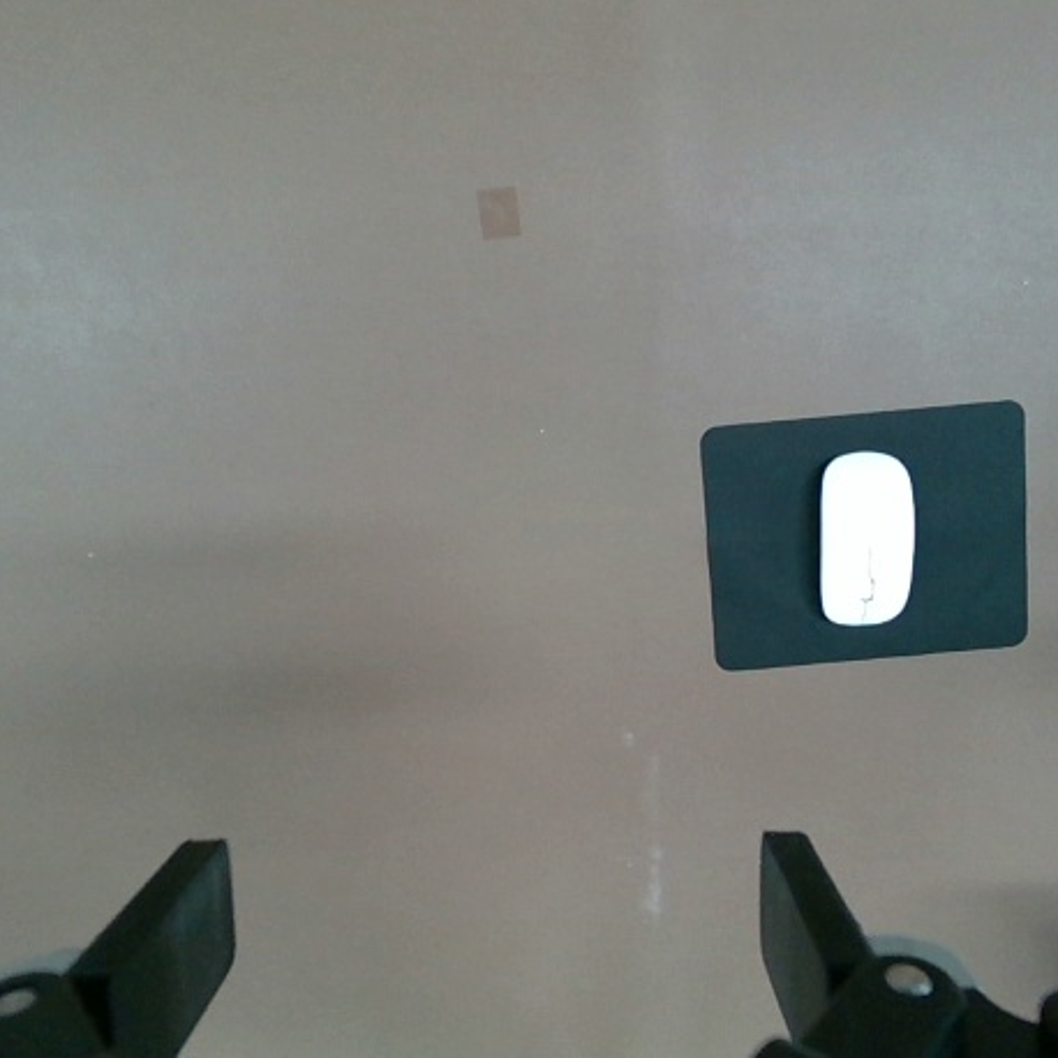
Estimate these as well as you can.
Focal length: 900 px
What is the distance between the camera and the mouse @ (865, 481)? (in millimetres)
559

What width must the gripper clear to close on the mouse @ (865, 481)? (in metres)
0.059

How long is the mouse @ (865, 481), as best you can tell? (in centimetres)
11.1

